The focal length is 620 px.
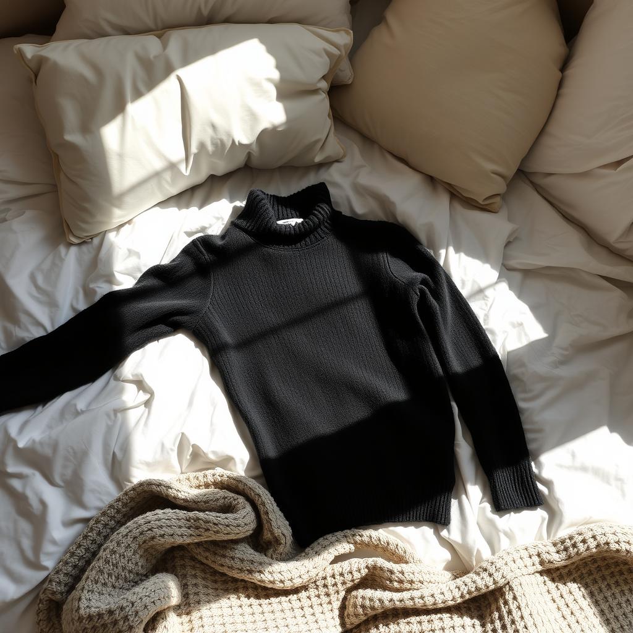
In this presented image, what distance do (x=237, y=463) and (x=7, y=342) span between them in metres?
0.56

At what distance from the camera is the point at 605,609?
1.13 meters

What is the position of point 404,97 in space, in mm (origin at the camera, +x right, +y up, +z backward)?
(210, 522, -1471)

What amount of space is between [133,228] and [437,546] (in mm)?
953

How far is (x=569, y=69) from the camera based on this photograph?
56.7 inches

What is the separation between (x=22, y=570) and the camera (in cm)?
112

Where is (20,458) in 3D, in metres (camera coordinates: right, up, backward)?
(-0.57, -0.27, -1.20)

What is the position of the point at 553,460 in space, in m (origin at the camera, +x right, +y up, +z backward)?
(0.48, -0.29, -1.24)

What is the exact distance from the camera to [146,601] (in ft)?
3.49

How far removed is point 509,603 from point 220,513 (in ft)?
1.81

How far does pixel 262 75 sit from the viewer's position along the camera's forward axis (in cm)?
140

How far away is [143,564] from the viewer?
1.14 metres

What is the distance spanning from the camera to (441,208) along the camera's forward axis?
4.84 feet

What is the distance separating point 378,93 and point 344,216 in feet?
1.05

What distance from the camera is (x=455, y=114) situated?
144 cm

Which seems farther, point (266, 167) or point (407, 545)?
point (266, 167)

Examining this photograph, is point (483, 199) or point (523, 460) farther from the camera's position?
point (483, 199)

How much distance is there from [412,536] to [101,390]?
0.69 meters

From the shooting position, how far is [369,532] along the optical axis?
1190 mm

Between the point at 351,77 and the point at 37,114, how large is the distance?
2.51 ft

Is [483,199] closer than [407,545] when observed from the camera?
No
